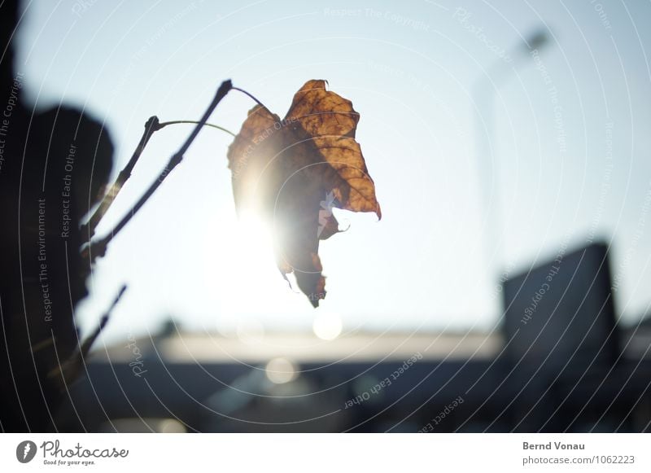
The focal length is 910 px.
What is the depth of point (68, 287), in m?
0.402
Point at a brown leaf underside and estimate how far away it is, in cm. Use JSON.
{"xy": [303, 177], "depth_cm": 42.5}
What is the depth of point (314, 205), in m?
0.426
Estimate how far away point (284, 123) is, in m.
0.423
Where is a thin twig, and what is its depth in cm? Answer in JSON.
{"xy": [171, 165], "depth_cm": 40.0}
